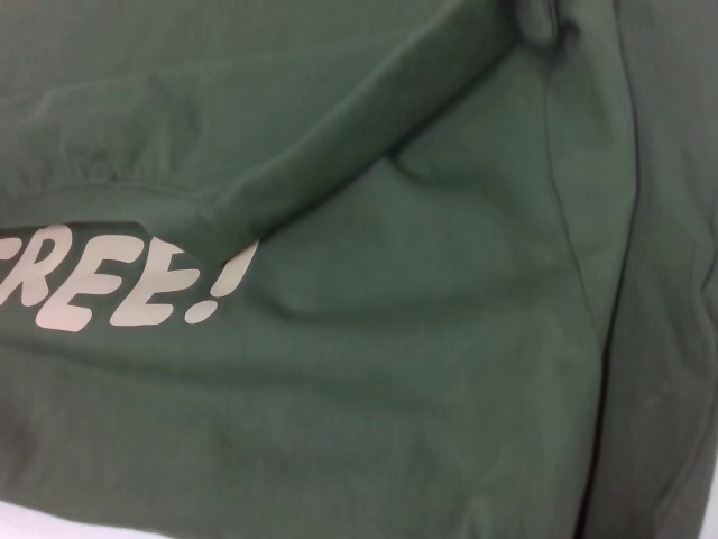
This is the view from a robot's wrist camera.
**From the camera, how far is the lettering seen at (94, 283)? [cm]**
31.3 cm

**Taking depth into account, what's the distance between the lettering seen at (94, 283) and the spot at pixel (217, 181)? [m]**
0.074 m

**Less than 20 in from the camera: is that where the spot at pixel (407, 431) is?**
yes

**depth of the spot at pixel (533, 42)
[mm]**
255 mm

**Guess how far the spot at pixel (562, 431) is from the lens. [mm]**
204 mm

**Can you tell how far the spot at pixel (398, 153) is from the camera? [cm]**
26.8 cm

